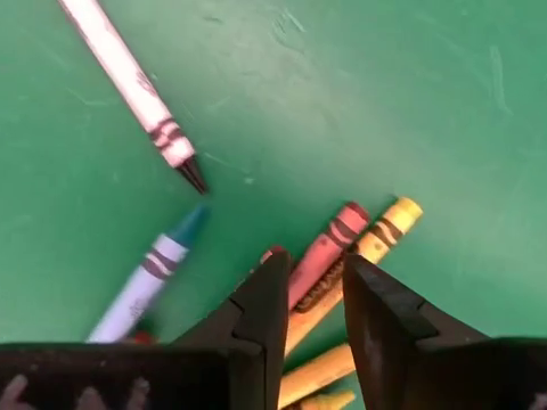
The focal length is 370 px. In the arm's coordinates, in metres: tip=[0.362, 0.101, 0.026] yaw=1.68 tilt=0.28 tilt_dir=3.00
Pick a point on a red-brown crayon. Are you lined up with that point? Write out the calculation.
Red-brown crayon: at (324, 251)
Spot straight below the gripper: (306, 260)
Offset right in the image ~ 0.005 m
Offset up in the image ~ 0.003 m
Image right, in the arm's axes = (cos(yaw), sin(yaw)) = (cos(1.68), sin(1.68)) = (-0.109, 0.994)
Image up, in the arm's axes = (-sin(yaw), cos(yaw)) = (-0.994, -0.109)
Move = offset right * image right + offset up * image up = 0.005 * (-0.109, 0.994) + 0.003 * (-0.994, -0.109) = (-0.004, 0.005) m
New position = tip + move = (0.362, 0.101) + (-0.004, 0.005) = (0.358, 0.106) m
Length of the move = sqrt((-0.004)**2 + 0.005**2) = 0.006 m
Lined up (within 0.02 m)? 0.006 < 0.02, so yes
